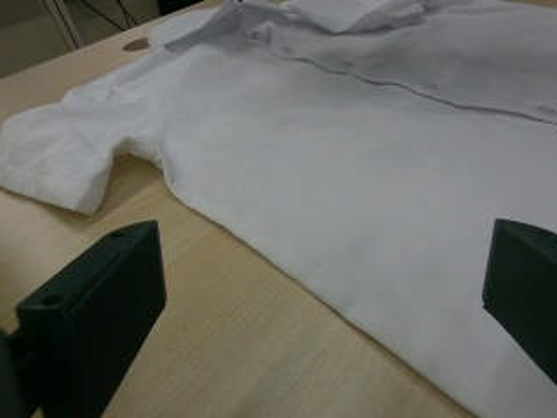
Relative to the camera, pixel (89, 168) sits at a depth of 221 millimetres.
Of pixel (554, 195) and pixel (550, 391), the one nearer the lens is pixel (550, 391).
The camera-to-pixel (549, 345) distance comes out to 76 millimetres.
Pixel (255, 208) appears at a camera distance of 191 millimetres.
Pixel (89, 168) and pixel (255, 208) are 104 millimetres apart.
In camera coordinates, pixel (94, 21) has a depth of 1481 millimetres.
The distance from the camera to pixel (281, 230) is 176 millimetres.
